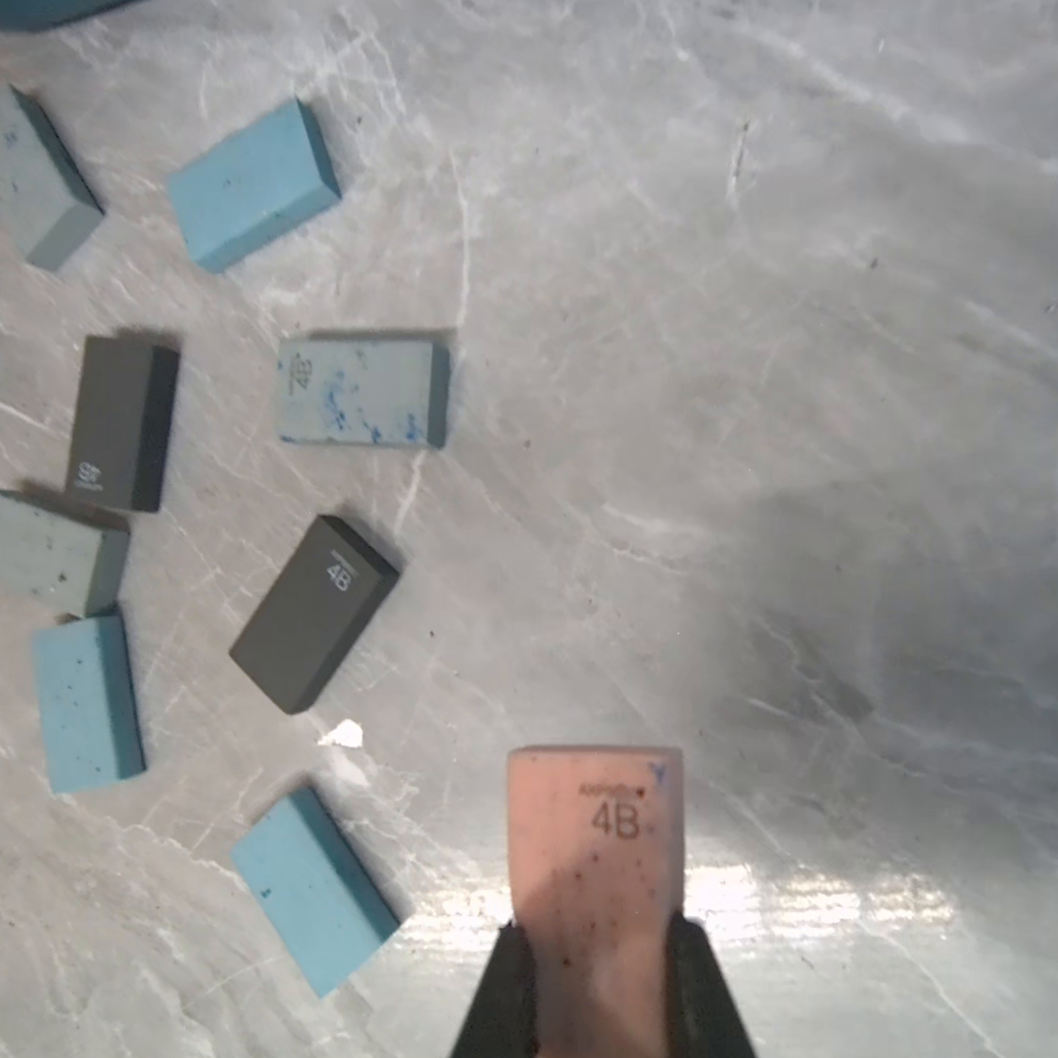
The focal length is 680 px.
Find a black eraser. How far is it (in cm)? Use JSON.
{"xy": [334, 582], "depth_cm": 17.7}
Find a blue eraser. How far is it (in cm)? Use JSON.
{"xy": [259, 186], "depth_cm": 18.3}
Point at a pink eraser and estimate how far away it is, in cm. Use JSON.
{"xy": [590, 798], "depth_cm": 9.4}
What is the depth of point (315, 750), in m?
0.189
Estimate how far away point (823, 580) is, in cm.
15.9
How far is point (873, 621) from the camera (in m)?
0.156
